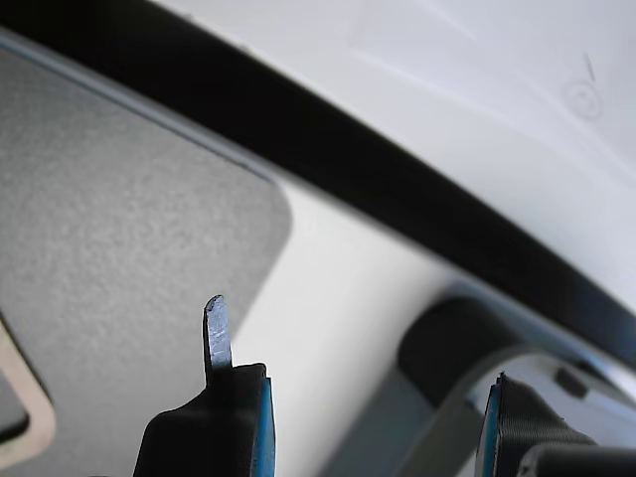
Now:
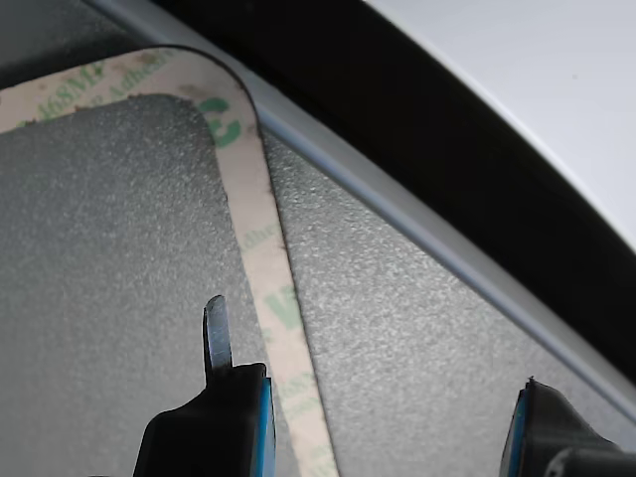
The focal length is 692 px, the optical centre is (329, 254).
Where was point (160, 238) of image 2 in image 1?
out of view
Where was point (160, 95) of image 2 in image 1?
out of view
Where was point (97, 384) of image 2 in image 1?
out of view
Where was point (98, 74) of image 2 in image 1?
out of view
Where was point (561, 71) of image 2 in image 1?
out of view
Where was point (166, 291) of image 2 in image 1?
out of view
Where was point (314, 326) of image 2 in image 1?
out of view
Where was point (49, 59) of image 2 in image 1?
out of view
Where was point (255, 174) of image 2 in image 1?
out of view
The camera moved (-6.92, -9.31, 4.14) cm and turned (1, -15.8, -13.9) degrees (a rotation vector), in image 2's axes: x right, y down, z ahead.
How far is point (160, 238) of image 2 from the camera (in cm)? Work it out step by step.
Same point in image 1: out of view, so can't triangulate
Depth ≈ 17.1 cm
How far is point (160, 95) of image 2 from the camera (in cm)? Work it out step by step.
Same point in image 1: out of view, so can't triangulate
Depth ≈ 15.4 cm
